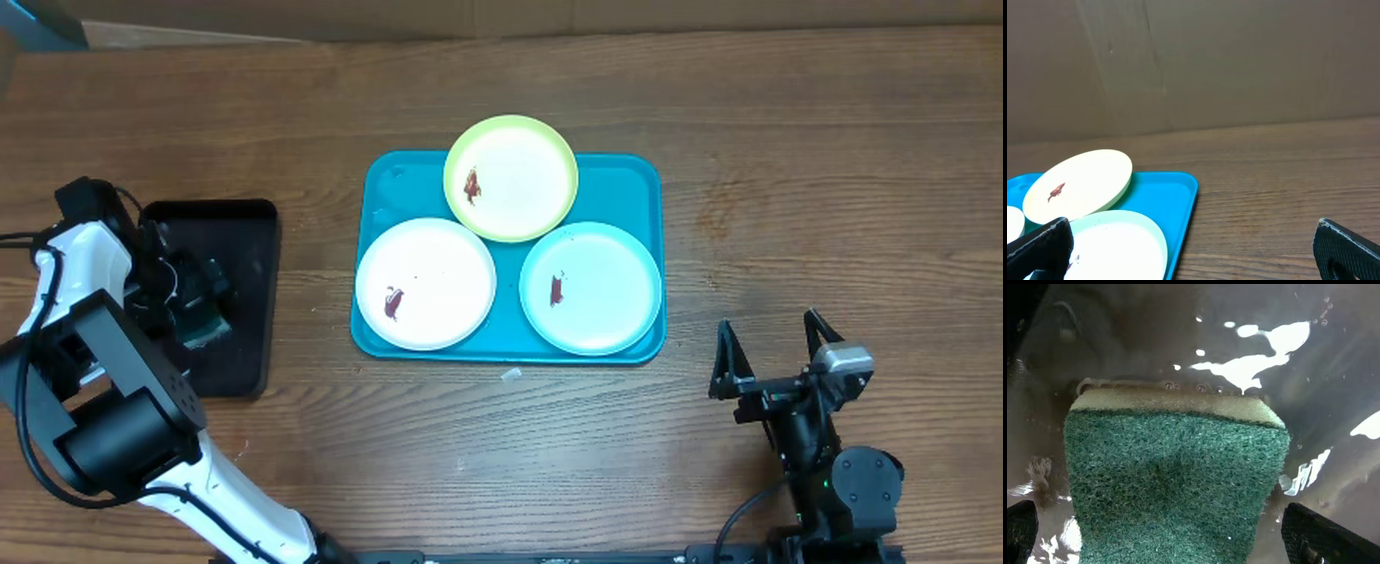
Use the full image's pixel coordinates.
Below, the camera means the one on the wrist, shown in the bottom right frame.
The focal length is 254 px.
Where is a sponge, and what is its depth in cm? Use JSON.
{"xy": [1175, 478], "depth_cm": 8.1}
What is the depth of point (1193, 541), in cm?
8.9
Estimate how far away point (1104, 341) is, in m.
0.08
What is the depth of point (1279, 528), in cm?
11.1
